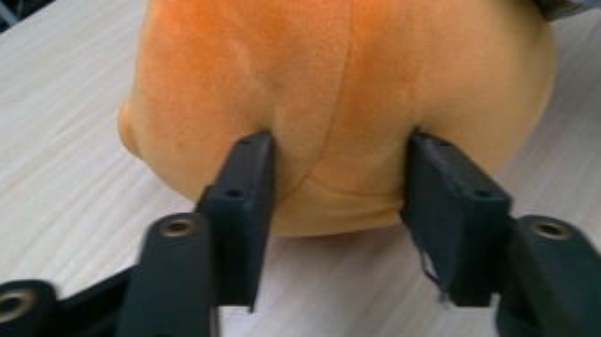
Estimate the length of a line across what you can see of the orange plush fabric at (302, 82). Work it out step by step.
Actual span ≈ 12.0 cm
Edge pixels: (136, 82), (551, 82)
Span in the image = 551 − 136 = 415 px
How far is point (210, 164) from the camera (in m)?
0.10
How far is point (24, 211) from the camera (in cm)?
19.9
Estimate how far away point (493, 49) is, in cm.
10.1
